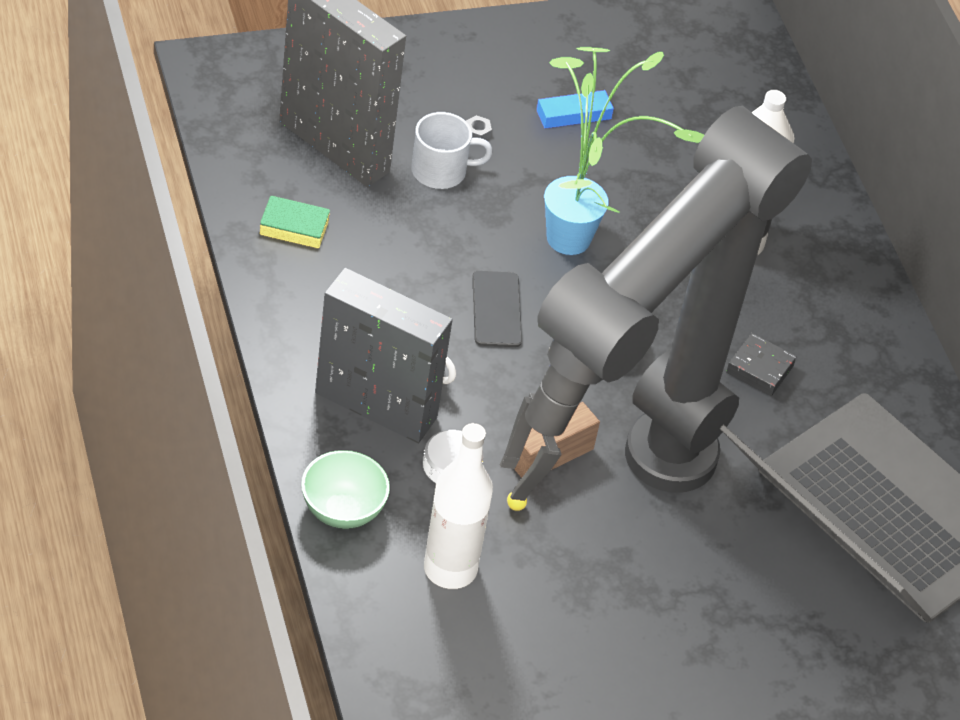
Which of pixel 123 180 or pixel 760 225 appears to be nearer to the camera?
pixel 760 225

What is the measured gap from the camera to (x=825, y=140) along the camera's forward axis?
4336 millimetres

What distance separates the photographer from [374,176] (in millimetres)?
4149

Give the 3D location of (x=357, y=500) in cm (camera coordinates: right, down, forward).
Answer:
(-17.4, 19.9, 374.9)

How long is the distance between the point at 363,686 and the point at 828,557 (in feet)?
2.333

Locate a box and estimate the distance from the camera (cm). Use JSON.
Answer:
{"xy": [343, 83], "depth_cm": 404.4}

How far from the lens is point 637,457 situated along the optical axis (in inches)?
150.26

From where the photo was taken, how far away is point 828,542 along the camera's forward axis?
12.463ft

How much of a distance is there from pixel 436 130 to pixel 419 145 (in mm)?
74

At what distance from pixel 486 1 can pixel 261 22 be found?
2.072 feet

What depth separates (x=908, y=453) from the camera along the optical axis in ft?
12.819

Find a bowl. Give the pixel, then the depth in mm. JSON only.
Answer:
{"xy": [345, 489], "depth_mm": 3758}

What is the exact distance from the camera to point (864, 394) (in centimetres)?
397.2

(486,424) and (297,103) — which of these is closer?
(486,424)

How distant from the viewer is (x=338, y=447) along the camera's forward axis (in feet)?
12.508

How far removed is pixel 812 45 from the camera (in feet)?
14.449

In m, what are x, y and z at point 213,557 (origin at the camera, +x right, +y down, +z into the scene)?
(-0.353, 0.261, 3.495)

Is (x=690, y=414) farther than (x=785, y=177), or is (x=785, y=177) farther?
(x=690, y=414)

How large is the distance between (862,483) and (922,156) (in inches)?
21.23
